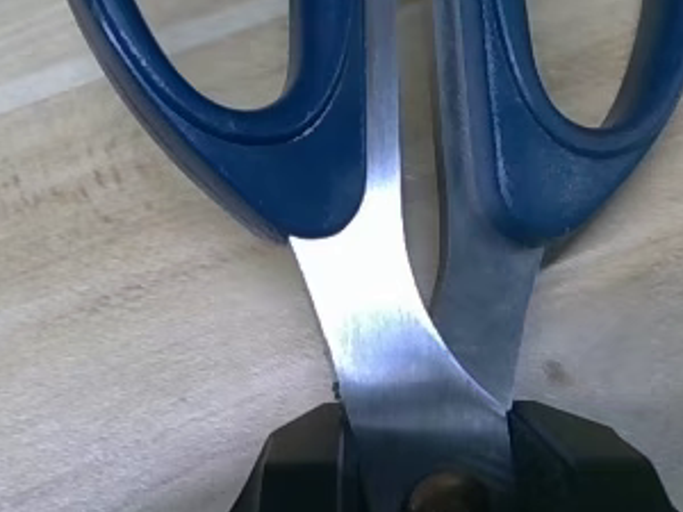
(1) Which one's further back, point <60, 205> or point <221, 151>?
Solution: point <60, 205>
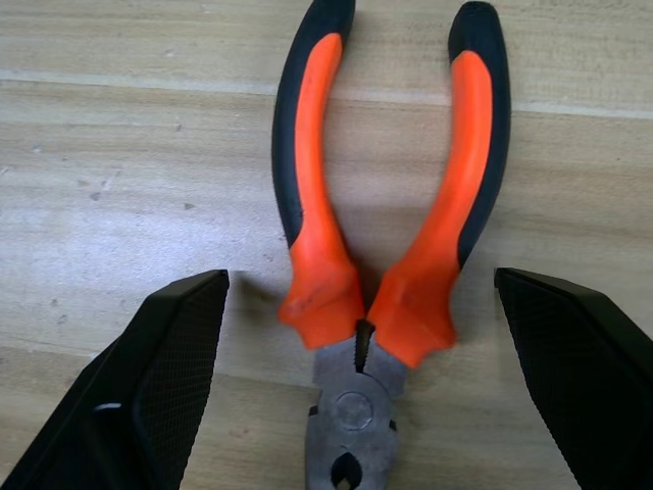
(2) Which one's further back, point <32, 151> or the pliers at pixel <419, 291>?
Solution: point <32, 151>
